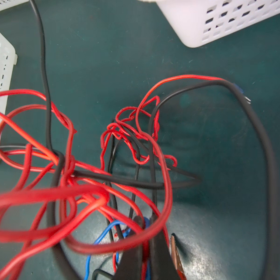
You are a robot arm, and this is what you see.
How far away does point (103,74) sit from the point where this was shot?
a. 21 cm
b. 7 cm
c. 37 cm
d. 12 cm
a
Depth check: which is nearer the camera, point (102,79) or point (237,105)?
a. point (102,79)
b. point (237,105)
b
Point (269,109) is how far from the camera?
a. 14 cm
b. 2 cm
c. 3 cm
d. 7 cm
a
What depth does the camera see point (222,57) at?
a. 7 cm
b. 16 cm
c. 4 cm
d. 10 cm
b
